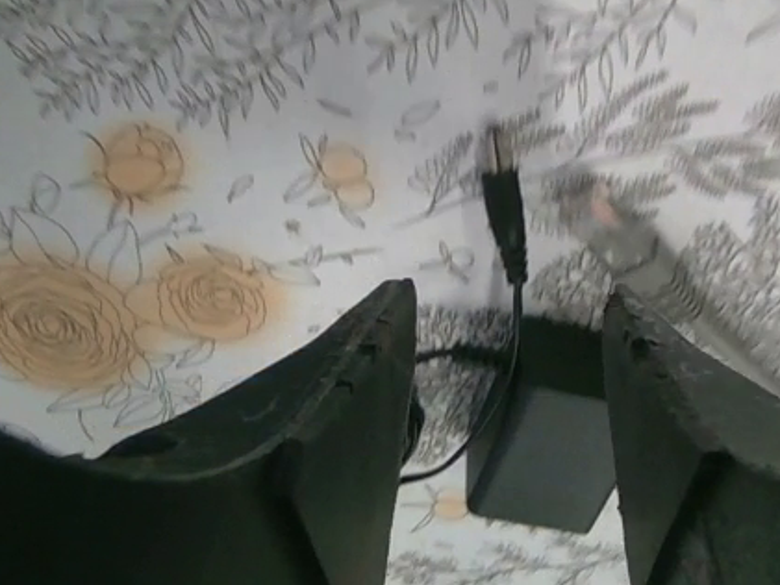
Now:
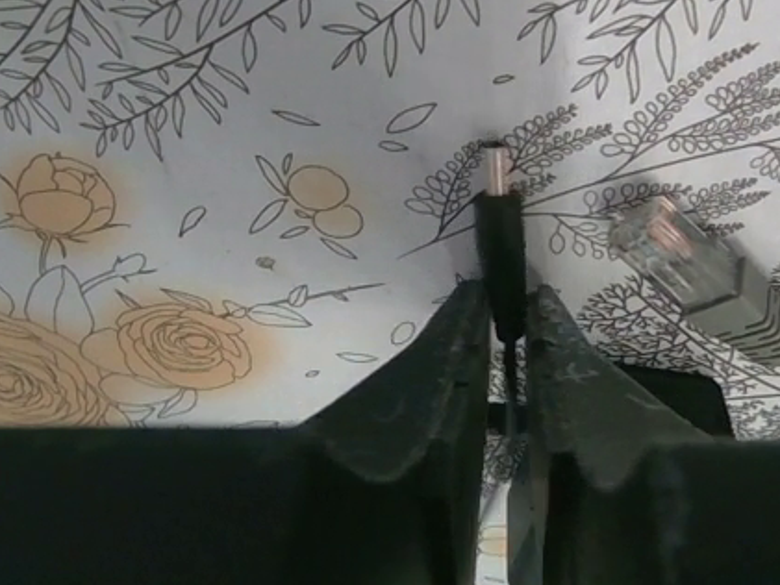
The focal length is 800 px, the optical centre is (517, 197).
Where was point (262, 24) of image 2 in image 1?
[321, 36]
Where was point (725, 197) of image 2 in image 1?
[645, 188]
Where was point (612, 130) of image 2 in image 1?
[565, 131]
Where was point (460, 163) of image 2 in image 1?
[452, 151]
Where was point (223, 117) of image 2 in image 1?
[280, 104]
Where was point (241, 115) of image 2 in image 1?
[294, 104]
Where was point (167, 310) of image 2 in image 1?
[205, 264]
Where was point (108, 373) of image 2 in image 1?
[142, 322]
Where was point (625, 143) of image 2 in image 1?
[574, 141]
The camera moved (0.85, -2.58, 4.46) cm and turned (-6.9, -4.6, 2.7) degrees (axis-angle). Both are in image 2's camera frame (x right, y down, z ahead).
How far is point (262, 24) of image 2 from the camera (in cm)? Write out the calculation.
Same point in image 1: (321, 36)
Lens distortion: small
With the camera's turn undone = (321, 36) rotated by (6.9, 4.6, -2.7) degrees = (373, -55)
Parallax in x = 373 − 262 = 111 px
Pixels from centre = 373 − 517 = -144 px
Depth = (focal length × move right − pixels from centre × move ahead) ÷ parallax = (800 × 0.85 − (-144) × 4.46) ÷ 111 = (680 − (-642.24)) ÷ 111 = 1322.24 ÷ 111 = 11.9 cm
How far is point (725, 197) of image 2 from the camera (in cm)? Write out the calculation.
Same point in image 1: (645, 188)
Lens distortion: small
With the camera's turn undone = (645, 188) rotated by (6.9, 4.6, -2.7) degrees = (711, 82)
Parallax in y = 82 − 197 = -115 px
Pixels from centre = 82 − 197 = -115 px
Depth = (focal length × move down − pixels from centre × move ahead) ÷ parallax = (800 × (-2.58) − (-115) × 4.46) ÷ (-115) = (-2064 − (-512.9)) ÷ (-115) = -1551.1 ÷ (-115) = 13.5 cm
